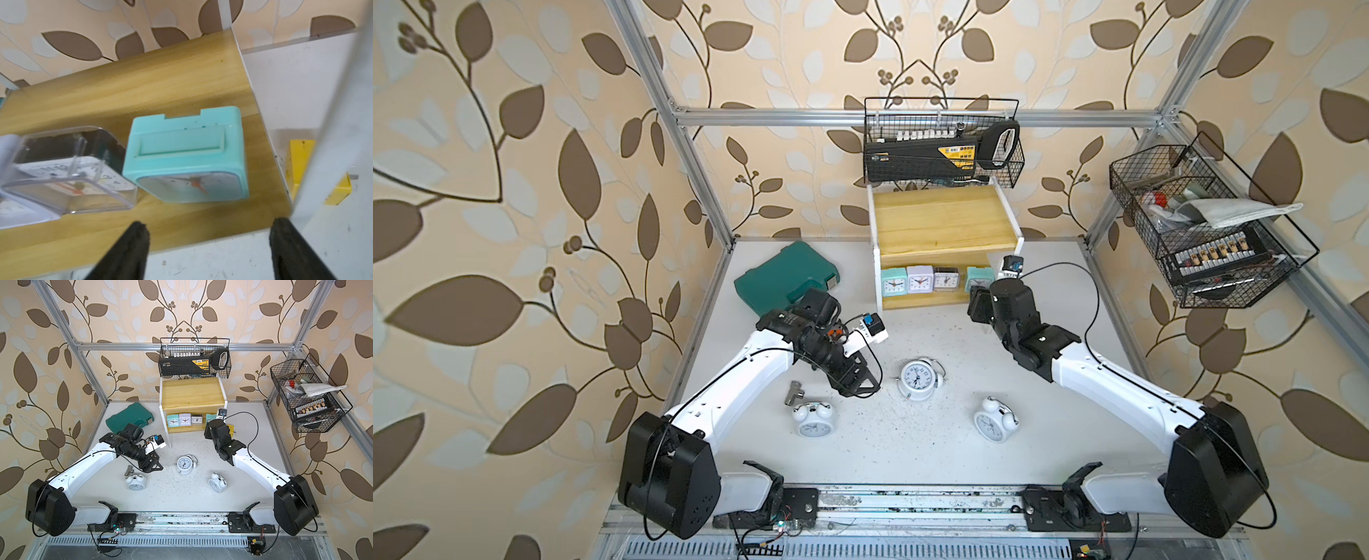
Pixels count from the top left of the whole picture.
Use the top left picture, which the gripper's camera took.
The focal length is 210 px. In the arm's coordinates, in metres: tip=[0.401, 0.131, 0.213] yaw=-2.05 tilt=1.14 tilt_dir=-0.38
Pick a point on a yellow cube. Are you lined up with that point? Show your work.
Yellow cube: pixel (300, 159)
Where the gripper would land if lowered vertically: (242, 269)
Offset right in the picture ≈ 0.084 m
Offset up in the picture ≈ 0.098 m
Picture right, in the arm's axes = (cos(yaw), sin(yaw)) = (cos(-2.05), sin(-2.05)) = (-0.461, -0.887)
Picture up, in the arm's axes = (-sin(yaw), cos(yaw)) = (0.887, -0.461)
Move = offset right × picture right + offset up × picture up = 0.084 × (-0.461, -0.887) + 0.098 × (0.887, -0.461) = (0.048, -0.120) m
New position = tip + move = (0.401, 0.131) + (0.048, -0.120) = (0.449, 0.011) m
Distance to move = √(0.048² + (-0.120)²) = 0.129 m
Lined up (within 0.02 m)? 0.129 ≥ 0.02, so no
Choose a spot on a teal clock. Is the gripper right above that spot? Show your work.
Teal clock: pixel (186, 159)
Where the gripper would land if lowered vertically: (242, 269)
Offset right in the picture ≈ -0.007 m
Offset up in the picture ≈ 0.028 m
Picture right, in the arm's axes = (cos(yaw), sin(yaw)) = (cos(-2.05), sin(-2.05)) = (-0.461, -0.887)
Picture up, in the arm's axes = (-sin(yaw), cos(yaw)) = (0.887, -0.461)
Move = offset right × picture right + offset up × picture up = -0.007 × (-0.461, -0.887) + 0.028 × (0.887, -0.461) = (0.028, -0.007) m
New position = tip + move = (0.401, 0.131) + (0.028, -0.007) = (0.429, 0.124) m
Distance to move = √(0.028² + (-0.007)²) = 0.029 m
Lined up (within 0.02 m)? 0.029 ≥ 0.02, so no
